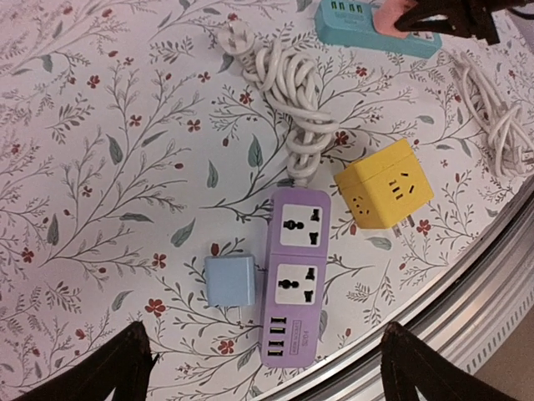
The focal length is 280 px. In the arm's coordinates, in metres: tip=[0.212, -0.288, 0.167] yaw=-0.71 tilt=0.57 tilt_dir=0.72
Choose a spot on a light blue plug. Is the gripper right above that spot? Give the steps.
Light blue plug: pixel (229, 281)
Where the gripper would land: (250, 280)
Gap right in the picture: about -0.017 m
Gap up in the picture: about 0.000 m
Picture right, in the arm's axes = (cos(yaw), sin(yaw)) = (cos(-0.71), sin(-0.71)) = (0.758, -0.652)
Picture up, in the arm's axes = (-sin(yaw), cos(yaw)) = (0.652, 0.758)
Move = gap right * picture right + gap up * picture up = -0.017 * (0.758, -0.652) + 0.000 * (0.652, 0.758) = (-0.013, 0.011) m
New position = tip + move = (0.212, -0.288) + (-0.013, 0.011) = (0.199, -0.277) m
Distance to move = sqrt((-0.013)^2 + 0.011^2) = 0.017 m
Lined up (within 0.02 m)? 0.017 < 0.02, so yes
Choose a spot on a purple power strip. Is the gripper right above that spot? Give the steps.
Purple power strip: pixel (295, 274)
Where the gripper would land: (250, 280)
Gap right in the picture: about 0.037 m
Gap up in the picture: about 0.006 m
Picture right, in the arm's axes = (cos(yaw), sin(yaw)) = (cos(-0.71), sin(-0.71)) = (0.758, -0.652)
Picture up, in the arm's axes = (-sin(yaw), cos(yaw)) = (0.652, 0.758)
Move = gap right * picture right + gap up * picture up = 0.037 * (0.758, -0.652) + 0.006 * (0.652, 0.758) = (0.032, -0.020) m
New position = tip + move = (0.212, -0.288) + (0.032, -0.020) = (0.244, -0.308) m
Distance to move = sqrt(0.032^2 + (-0.020)^2) = 0.038 m
Lined up (within 0.02 m)? 0.038 >= 0.02, so no
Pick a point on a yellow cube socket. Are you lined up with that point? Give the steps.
Yellow cube socket: pixel (385, 185)
Where the gripper would land: (250, 280)
Gap right in the picture: about 0.105 m
Gap up in the picture: about 0.077 m
Picture right, in the arm's axes = (cos(yaw), sin(yaw)) = (cos(-0.71), sin(-0.71)) = (0.758, -0.652)
Picture up, in the arm's axes = (-sin(yaw), cos(yaw)) = (0.652, 0.758)
Move = gap right * picture right + gap up * picture up = 0.105 * (0.758, -0.652) + 0.077 * (0.652, 0.758) = (0.130, -0.010) m
New position = tip + move = (0.212, -0.288) + (0.130, -0.010) = (0.342, -0.298) m
Distance to move = sqrt(0.130^2 + (-0.010)^2) = 0.130 m
Lined up (within 0.02 m)? 0.130 >= 0.02, so no
